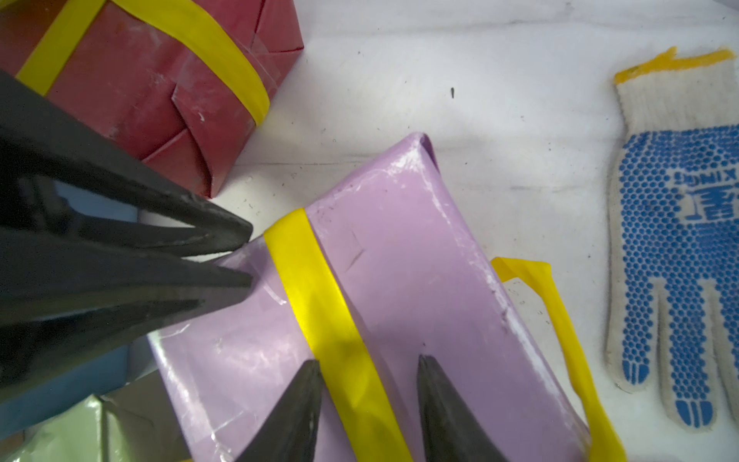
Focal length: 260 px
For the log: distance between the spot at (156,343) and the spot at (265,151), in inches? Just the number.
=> 5.2
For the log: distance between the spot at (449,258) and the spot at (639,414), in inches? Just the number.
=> 6.9
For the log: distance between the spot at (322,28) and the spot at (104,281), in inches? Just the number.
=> 8.4
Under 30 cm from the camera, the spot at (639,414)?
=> Yes.
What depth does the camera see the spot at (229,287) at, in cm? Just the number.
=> 9.0
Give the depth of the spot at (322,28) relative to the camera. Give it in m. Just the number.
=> 0.203
